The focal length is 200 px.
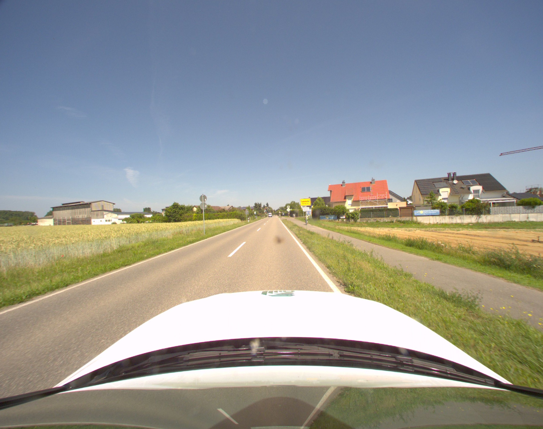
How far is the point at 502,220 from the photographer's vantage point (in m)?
34.4

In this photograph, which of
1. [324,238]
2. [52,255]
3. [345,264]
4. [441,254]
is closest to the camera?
[345,264]

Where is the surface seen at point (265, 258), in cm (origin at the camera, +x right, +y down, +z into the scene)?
(-34, 157, 717)

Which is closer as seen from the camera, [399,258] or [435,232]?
[399,258]

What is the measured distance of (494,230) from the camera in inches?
954

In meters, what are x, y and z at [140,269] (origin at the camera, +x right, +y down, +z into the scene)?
(-4.24, 1.74, 6.40)

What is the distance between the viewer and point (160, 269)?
620 centimetres

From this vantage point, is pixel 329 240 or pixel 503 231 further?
pixel 503 231

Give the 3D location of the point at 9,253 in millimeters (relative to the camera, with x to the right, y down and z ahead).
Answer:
(-8505, 1264, 6508)

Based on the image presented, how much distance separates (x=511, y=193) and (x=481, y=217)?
1571 cm

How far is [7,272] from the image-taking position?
218 inches

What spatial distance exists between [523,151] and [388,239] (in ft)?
331

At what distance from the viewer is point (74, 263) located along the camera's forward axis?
284 inches

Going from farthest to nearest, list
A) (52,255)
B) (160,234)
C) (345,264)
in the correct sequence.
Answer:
(160,234) → (52,255) → (345,264)

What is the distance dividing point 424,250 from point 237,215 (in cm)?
4961

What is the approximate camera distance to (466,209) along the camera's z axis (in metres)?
36.8

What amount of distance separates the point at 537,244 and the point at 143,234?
2483 centimetres

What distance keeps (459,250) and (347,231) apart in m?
12.1

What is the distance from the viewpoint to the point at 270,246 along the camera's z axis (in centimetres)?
981

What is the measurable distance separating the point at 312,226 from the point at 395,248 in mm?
19526

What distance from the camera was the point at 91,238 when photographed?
9649 mm

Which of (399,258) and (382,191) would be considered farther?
(382,191)

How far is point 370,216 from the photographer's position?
142ft
